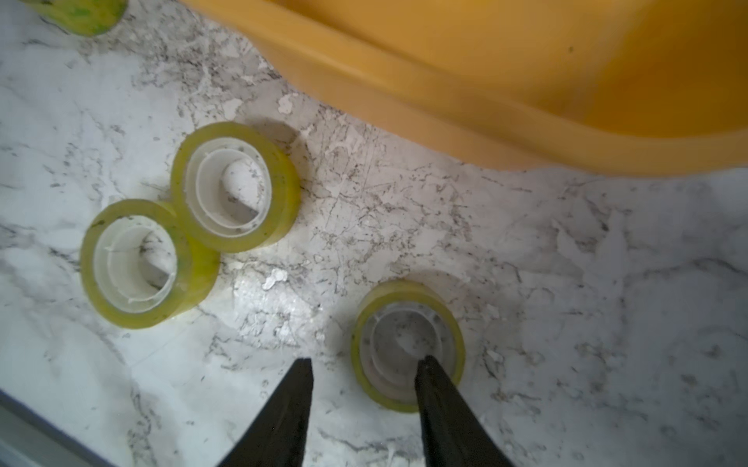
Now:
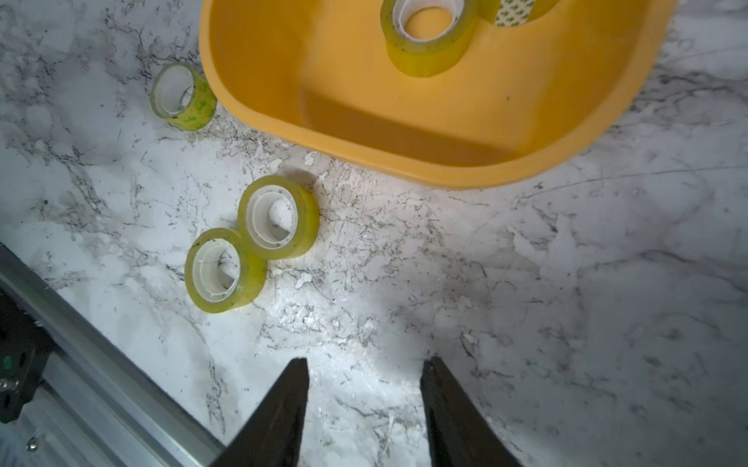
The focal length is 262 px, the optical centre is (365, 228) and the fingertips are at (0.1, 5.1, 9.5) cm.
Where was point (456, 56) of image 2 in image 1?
out of view
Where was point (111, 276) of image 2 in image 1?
out of view
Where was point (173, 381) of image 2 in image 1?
[73, 415]
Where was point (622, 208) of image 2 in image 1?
[682, 207]
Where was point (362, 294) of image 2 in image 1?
[359, 299]
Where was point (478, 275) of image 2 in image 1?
[511, 280]
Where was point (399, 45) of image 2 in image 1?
out of view
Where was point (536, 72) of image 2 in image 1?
[611, 17]
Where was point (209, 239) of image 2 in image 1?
[122, 216]
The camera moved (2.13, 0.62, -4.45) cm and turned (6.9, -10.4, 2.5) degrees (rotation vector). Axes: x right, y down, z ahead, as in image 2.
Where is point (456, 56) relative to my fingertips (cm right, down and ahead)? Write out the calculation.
In image 1: out of view, so can't triangulate
Estimated depth ~ 14.4 cm
Right of the camera ~ 5.0 cm
Down from the camera ~ -8.8 cm
Offset = (right, down, depth) - fingertips = (5.0, -8.8, 14.4) - (0.1, 5.1, 9.5) = (4.9, -13.9, 4.9) cm
If I closed now, would that point be between the fingertips? no
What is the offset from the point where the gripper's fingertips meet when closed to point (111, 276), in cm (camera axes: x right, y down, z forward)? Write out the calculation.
In image 1: out of view, so can't triangulate
Estimated depth ~ 20.7 cm
Right of the camera ~ -20.1 cm
Down from the camera ~ 3.6 cm
Offset = (right, down, depth) - fingertips = (-20.1, 3.6, 20.7) - (0.1, 5.1, 9.5) = (-20.2, -1.5, 11.2) cm
If I closed now, would that point be between the fingertips? no
